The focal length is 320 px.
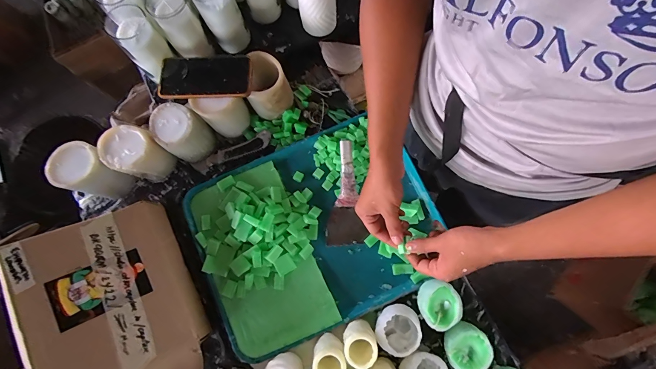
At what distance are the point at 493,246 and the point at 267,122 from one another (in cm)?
45.9

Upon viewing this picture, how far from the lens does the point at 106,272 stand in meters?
0.496

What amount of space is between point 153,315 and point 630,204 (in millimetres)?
645

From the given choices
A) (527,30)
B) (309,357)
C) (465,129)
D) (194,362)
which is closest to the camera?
(527,30)

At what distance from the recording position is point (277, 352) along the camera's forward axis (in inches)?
22.10

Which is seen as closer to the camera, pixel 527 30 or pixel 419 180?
pixel 527 30

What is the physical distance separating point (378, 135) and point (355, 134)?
0.580ft

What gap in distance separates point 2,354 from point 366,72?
65.23 inches

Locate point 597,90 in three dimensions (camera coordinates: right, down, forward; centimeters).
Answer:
(21.4, -7.5, 25.2)

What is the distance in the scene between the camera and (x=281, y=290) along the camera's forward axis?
0.581m

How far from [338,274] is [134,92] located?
0.926 metres

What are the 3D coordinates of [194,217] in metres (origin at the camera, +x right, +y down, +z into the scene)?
(-0.254, 0.063, 0.606)

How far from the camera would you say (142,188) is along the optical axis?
2.071 ft

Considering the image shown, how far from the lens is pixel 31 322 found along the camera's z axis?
1.475 ft

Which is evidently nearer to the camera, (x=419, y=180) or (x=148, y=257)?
(x=148, y=257)

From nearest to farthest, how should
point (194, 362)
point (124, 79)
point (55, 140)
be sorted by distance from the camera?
point (194, 362)
point (55, 140)
point (124, 79)

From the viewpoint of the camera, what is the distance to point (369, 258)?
23.91 inches

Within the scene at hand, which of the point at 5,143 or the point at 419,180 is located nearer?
the point at 419,180

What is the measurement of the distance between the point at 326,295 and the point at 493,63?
455 millimetres

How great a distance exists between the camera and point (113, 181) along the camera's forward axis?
589 millimetres

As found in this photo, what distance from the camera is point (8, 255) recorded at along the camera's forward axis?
0.456 m

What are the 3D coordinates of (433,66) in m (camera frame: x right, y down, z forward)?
(0.144, -0.161, 0.434)

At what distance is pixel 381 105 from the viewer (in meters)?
0.455
